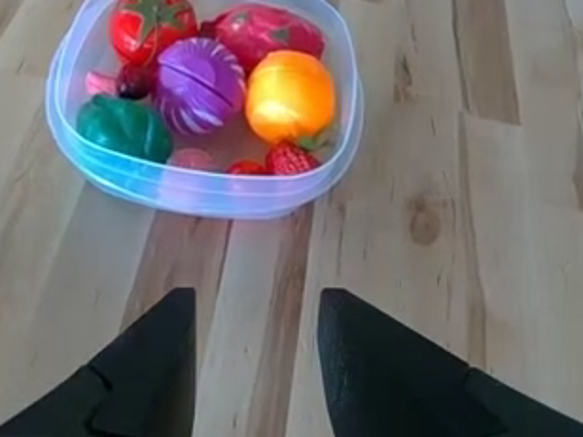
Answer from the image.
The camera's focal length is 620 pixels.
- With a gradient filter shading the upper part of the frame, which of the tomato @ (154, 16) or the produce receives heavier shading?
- The tomato.
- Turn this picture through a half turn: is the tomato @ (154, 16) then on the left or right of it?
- Right.
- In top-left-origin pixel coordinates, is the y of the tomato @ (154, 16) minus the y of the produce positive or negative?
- Negative.
